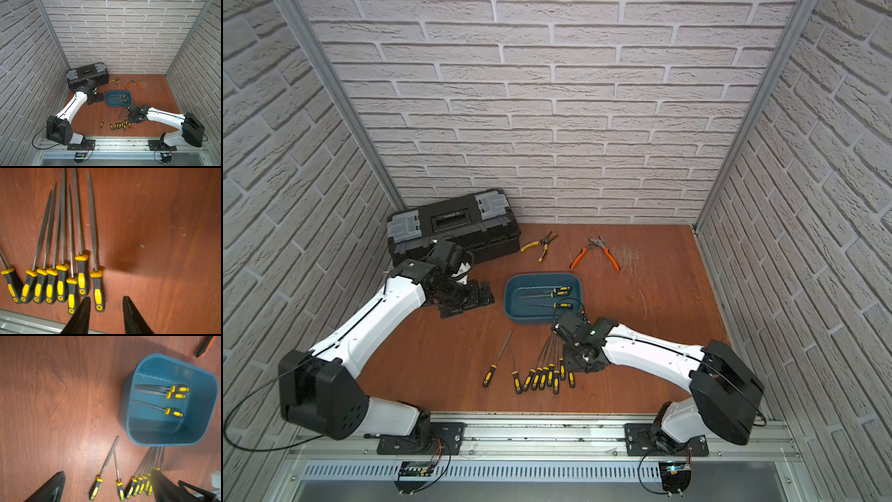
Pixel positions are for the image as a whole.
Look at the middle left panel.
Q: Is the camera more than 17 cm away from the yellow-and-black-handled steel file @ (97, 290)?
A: no
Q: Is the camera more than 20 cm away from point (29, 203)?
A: no
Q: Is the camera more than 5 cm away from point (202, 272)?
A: yes
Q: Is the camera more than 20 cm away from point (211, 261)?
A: no
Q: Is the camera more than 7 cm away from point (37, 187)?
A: yes
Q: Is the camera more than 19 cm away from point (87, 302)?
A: no
